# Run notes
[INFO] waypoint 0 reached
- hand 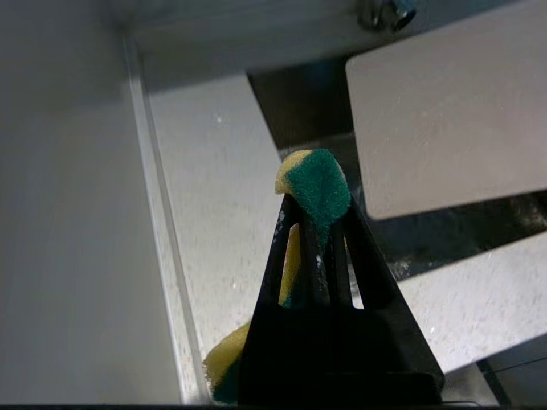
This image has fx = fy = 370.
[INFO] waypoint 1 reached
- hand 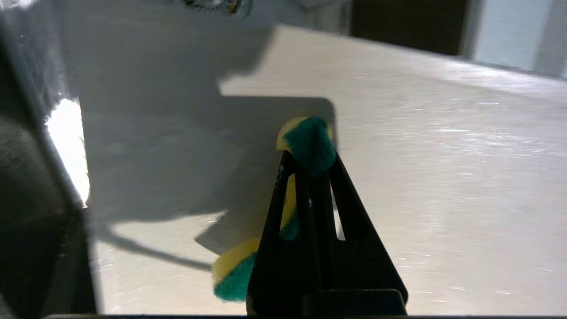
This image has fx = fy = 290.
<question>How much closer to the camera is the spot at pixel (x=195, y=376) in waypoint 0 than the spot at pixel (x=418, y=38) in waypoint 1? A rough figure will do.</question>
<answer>7 cm.</answer>
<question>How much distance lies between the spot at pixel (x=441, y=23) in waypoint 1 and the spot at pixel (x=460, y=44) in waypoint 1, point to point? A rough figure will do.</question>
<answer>About 4 cm.</answer>
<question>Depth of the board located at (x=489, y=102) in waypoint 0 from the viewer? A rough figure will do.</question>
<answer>About 39 cm.</answer>
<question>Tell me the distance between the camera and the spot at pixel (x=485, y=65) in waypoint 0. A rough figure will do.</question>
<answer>About 40 cm.</answer>
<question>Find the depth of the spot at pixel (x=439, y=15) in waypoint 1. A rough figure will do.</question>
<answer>About 40 cm.</answer>
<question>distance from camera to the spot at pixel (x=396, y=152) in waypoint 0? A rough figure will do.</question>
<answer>About 42 cm.</answer>
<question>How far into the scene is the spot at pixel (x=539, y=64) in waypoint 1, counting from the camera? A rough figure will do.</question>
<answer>About 44 cm.</answer>
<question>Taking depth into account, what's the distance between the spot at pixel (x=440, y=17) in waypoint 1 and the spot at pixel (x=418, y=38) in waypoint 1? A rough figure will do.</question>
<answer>About 4 cm.</answer>
